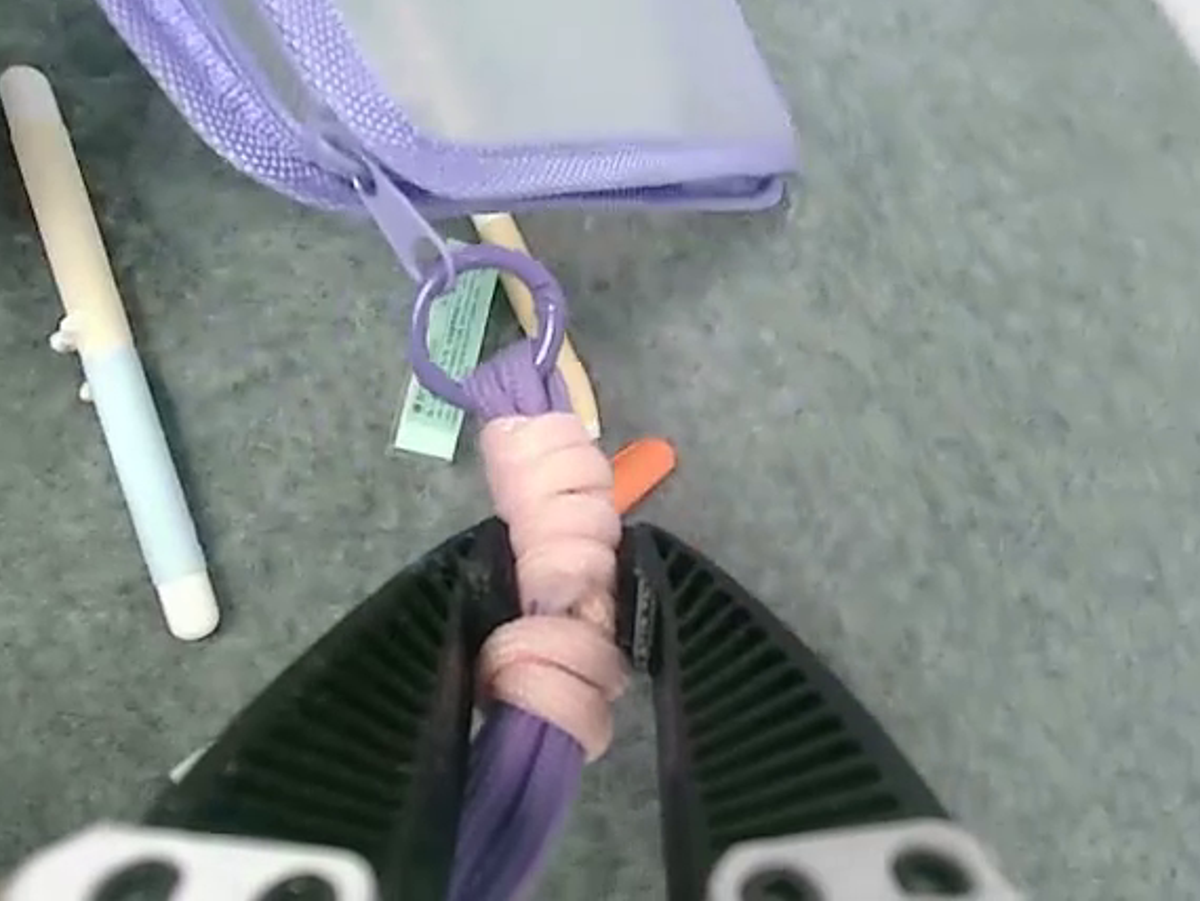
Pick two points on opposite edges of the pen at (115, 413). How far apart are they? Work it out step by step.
Physical size ≈ 14.3 cm
Endpoints: (5, 70), (189, 641)
Size in the image = √((189 − 5)² + (641 − 70)²) = 600 px
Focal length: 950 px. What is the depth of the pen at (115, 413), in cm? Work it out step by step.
Distance from the camera = focal length × physical size / size in the image = 950 × 14.3 / 600 = 22.6 cm
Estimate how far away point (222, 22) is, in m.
0.14
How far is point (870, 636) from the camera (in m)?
0.31
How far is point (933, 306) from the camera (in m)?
0.34
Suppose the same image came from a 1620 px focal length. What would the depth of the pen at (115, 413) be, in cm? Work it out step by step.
Distance from the camera = focal length × physical size / size in the image = 1620 × 14.3 / 600 = 38.6 cm
